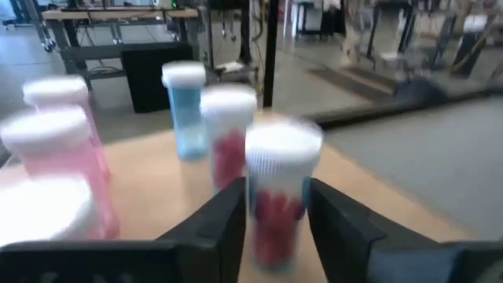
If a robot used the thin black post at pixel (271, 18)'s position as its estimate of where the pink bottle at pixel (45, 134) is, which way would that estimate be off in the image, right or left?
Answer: right
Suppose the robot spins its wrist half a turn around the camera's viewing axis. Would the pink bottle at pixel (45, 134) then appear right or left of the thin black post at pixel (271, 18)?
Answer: right
